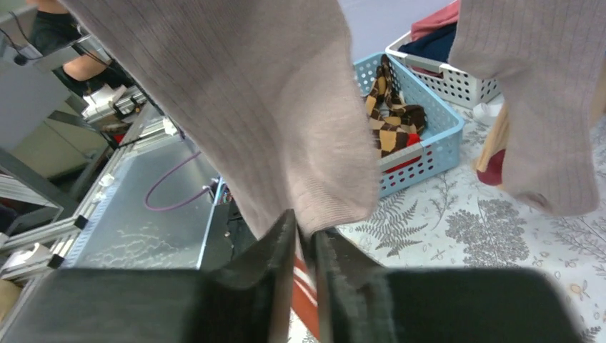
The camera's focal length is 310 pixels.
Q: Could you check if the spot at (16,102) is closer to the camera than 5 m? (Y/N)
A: Y
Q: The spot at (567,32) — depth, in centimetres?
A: 17.2 cm
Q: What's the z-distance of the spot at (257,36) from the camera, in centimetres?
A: 14.2 cm
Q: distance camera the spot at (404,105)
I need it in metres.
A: 0.562 m
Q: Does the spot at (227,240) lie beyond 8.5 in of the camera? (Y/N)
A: Y
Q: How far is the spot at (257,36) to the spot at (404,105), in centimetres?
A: 47.0 cm
